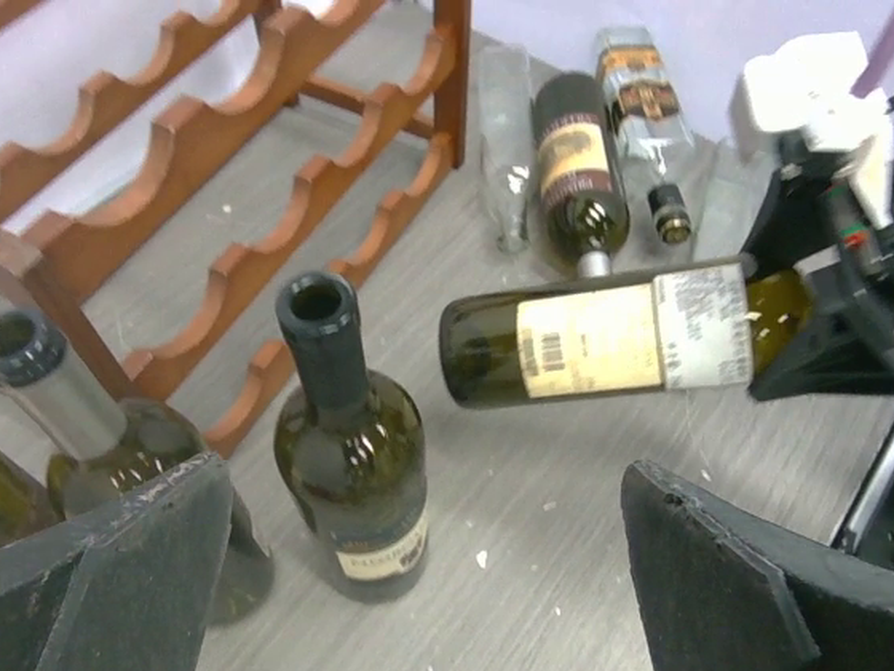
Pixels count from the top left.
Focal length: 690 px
[request] Which direction, right or left, in the camera's frame, would you tell someone to slide the gripper so it sits level with the wine bottle at (677, 328) side to side?
[reply] right
[request] If someone blew on the rack at (48, 264) from the side facing the middle of the photo, which way would it drift in the image, right or left?
[reply] left
